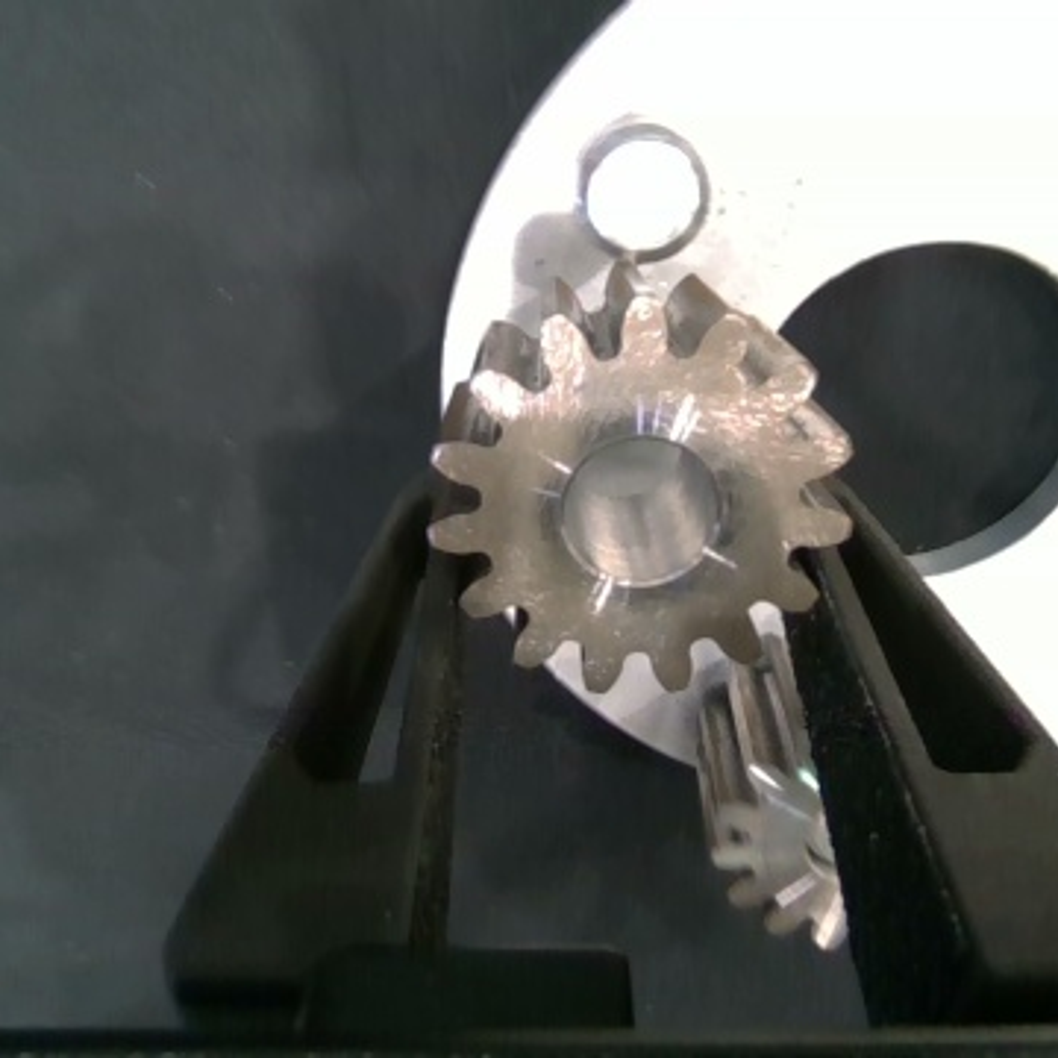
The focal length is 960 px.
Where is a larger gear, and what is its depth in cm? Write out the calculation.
Pixel: (589, 395)
Edge pixels: (481, 414), (793, 553)
Span in pixels = sqrt((793 - 481)^2 + (553 - 414)^2) = 342 px
Actual span: about 3.4 cm
Distance = focal length * actual span / span in pixels = 960 * 3.4 / 342 = 9.5 cm
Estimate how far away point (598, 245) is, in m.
0.129
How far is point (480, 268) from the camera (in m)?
0.134
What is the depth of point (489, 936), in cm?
19.5
